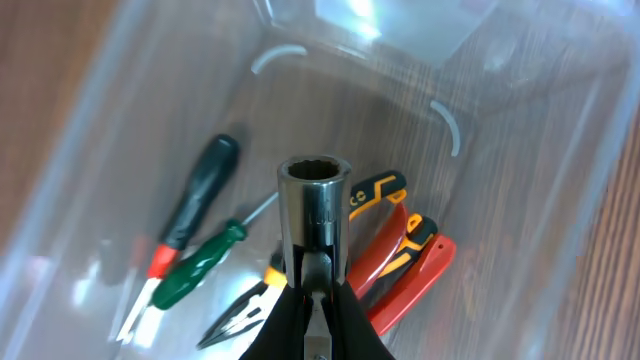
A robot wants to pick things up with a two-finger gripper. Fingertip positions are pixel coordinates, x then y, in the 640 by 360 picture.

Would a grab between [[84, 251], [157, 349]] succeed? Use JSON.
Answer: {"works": false, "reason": "misses"}

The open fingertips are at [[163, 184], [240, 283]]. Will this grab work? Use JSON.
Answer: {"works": true}

